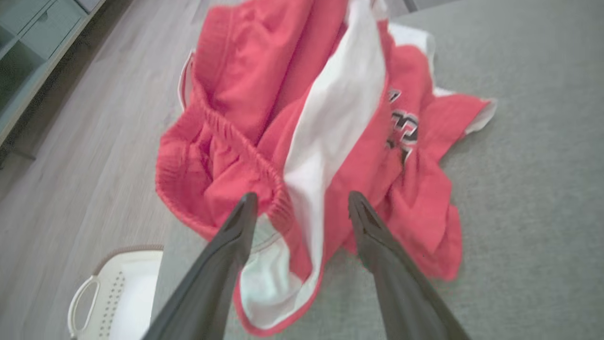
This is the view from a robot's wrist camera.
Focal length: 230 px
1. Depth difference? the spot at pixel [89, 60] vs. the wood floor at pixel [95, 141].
55.5 cm.
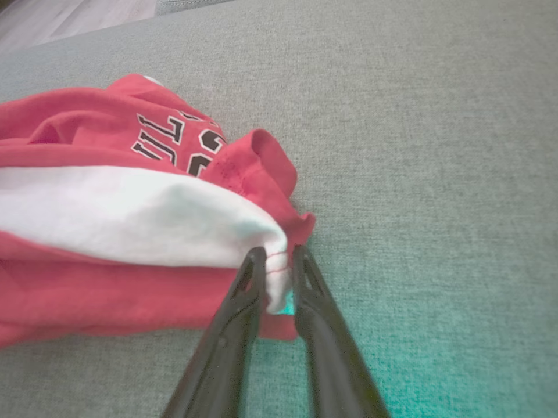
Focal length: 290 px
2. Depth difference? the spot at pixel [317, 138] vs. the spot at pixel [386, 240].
3.4 cm.
